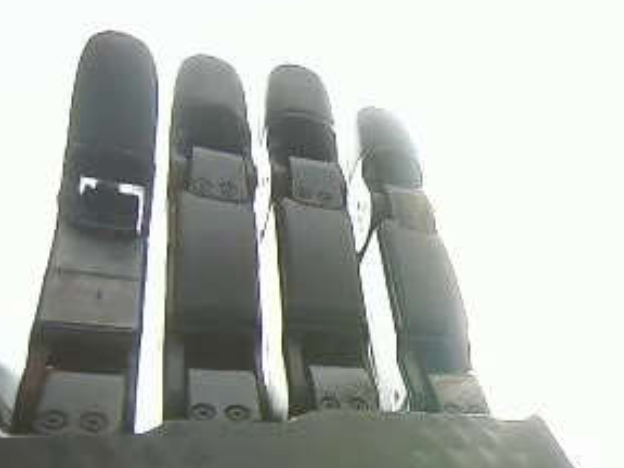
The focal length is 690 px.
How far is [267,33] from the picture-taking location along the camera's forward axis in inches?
15.90

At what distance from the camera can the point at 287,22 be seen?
407mm

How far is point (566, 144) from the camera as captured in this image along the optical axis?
47.4cm

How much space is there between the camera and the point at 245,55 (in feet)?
1.320

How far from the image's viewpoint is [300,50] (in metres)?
0.411

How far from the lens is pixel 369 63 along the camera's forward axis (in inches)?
16.67

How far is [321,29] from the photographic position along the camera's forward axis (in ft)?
1.352
